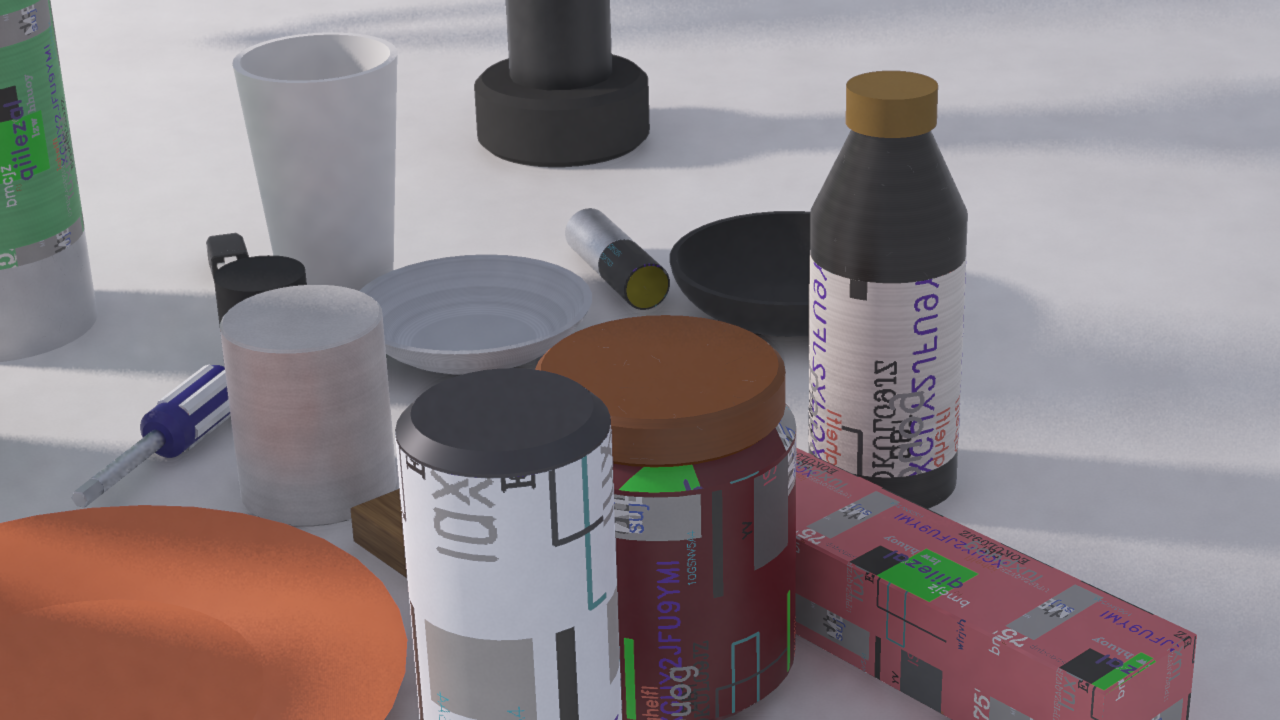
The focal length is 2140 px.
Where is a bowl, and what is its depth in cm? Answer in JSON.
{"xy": [477, 311], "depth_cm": 89.2}
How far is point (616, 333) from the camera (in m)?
0.64
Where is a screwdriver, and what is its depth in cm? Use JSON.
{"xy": [168, 428], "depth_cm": 78.0}
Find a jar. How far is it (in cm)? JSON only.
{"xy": [695, 509], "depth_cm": 59.2}
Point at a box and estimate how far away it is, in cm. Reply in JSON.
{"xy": [972, 614], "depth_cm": 61.5}
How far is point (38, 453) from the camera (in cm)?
79.8
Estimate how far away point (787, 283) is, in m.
0.91
